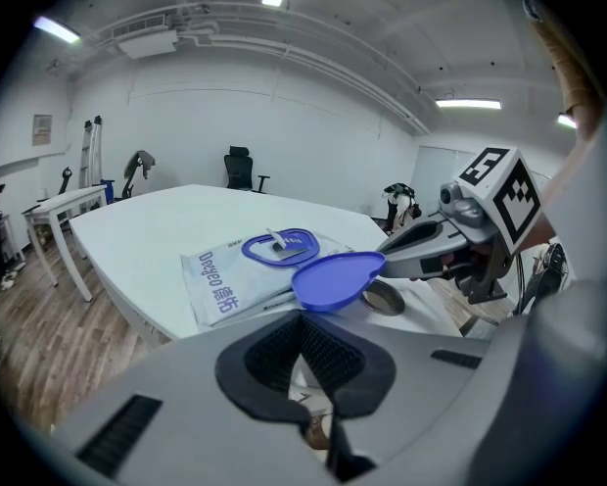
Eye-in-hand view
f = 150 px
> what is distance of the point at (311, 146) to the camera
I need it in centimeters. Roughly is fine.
253 cm
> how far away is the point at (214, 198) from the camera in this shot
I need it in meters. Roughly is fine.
0.46 m
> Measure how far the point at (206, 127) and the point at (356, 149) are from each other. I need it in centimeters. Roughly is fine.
298 cm
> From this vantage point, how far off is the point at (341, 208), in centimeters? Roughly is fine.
343 cm
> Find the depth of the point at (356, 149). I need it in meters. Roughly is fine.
2.84 m
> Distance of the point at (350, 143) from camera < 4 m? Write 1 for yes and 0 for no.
1
